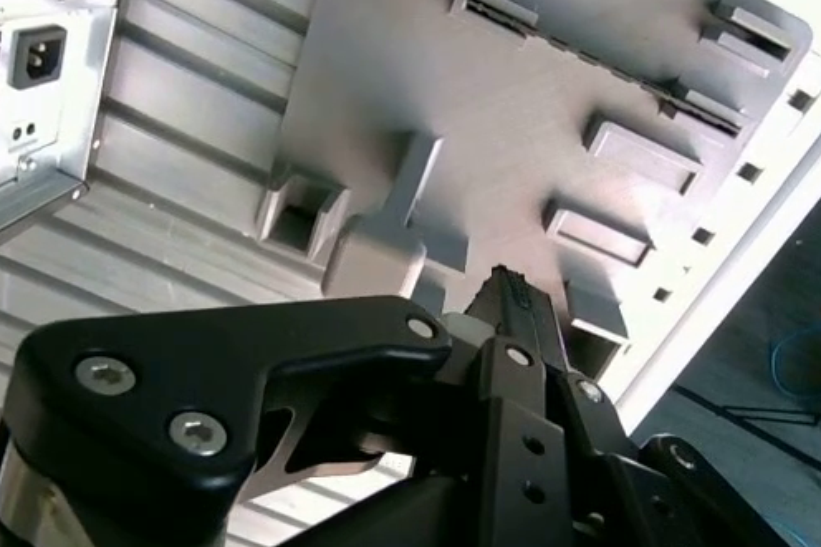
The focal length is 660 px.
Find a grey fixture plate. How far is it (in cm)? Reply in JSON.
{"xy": [393, 67], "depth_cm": 31.1}
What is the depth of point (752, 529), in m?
0.108
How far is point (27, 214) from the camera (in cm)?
30.2
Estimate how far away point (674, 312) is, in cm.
37.9
